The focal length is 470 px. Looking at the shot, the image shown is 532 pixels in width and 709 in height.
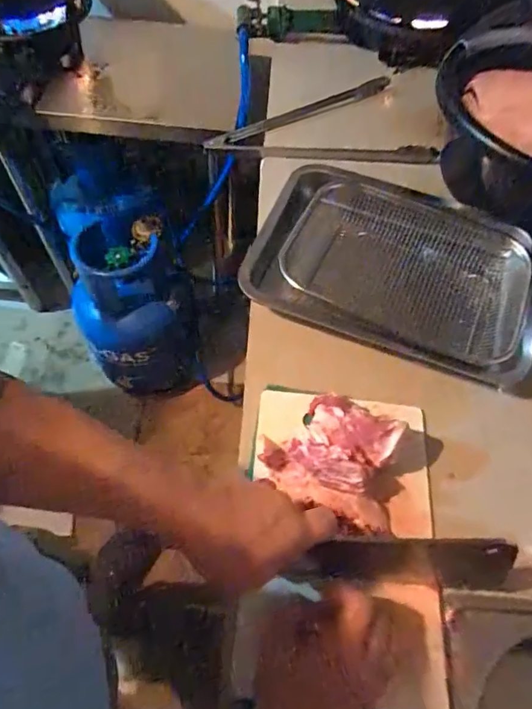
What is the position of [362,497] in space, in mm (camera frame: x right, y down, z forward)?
(95, 141, 476)

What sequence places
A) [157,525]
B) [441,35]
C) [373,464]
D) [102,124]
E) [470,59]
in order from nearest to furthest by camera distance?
[157,525] < [373,464] < [470,59] < [441,35] < [102,124]

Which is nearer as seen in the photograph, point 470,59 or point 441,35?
point 470,59

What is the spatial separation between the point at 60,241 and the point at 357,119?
2.771ft

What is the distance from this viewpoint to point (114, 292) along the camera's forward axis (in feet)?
4.159

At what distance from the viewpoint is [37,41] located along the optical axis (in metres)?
0.976

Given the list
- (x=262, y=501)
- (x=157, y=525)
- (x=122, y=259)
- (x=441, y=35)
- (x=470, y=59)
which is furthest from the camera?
(x=122, y=259)

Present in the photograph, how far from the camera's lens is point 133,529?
1.128ft

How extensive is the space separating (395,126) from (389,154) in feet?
0.553

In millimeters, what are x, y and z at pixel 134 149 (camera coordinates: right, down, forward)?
(-298, -466, 1050)

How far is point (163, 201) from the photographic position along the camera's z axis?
3.811 ft

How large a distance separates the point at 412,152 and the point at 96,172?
745 mm

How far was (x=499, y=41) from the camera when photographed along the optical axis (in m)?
0.635

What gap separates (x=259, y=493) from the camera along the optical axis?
38.9 centimetres

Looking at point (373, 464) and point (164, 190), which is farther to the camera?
point (164, 190)

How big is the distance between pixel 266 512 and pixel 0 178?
3.847 ft

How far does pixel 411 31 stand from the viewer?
2.607ft

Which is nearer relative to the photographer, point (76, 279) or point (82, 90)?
point (82, 90)

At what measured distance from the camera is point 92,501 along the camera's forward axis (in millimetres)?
334

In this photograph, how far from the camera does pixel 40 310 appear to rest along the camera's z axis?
1.634 m

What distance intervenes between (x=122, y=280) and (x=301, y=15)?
29.53 inches

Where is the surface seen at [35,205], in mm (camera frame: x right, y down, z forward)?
(-590, -383, 1193)

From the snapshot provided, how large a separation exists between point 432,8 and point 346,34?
0.176m
